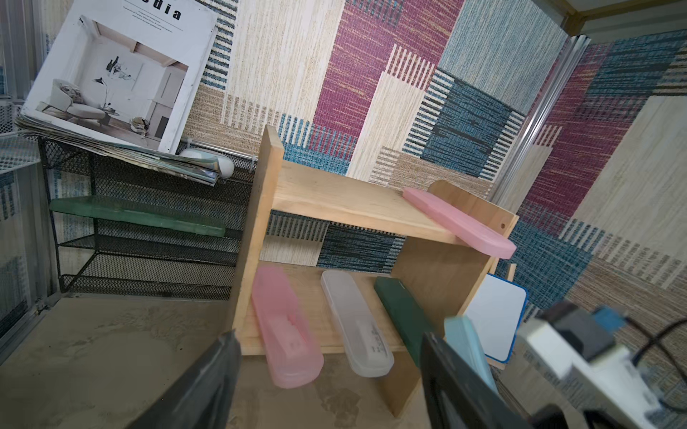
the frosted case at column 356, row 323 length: 21 centimetres
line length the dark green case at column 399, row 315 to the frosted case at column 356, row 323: 10 centimetres
